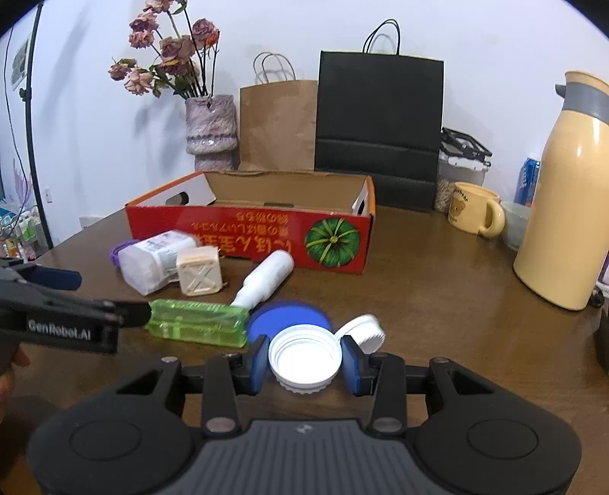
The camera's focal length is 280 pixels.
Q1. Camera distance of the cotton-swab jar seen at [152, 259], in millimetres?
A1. About 261 millimetres from the camera.

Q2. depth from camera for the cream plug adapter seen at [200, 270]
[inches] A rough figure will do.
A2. Maybe 10 inches.

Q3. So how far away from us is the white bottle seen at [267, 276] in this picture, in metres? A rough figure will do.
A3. 0.27 metres from the camera.

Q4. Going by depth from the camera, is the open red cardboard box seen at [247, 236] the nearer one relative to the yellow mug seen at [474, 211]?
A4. yes

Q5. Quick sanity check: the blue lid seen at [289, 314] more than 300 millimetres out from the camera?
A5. no

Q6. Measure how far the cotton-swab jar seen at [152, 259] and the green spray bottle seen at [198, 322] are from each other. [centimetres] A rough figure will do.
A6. ~10 centimetres

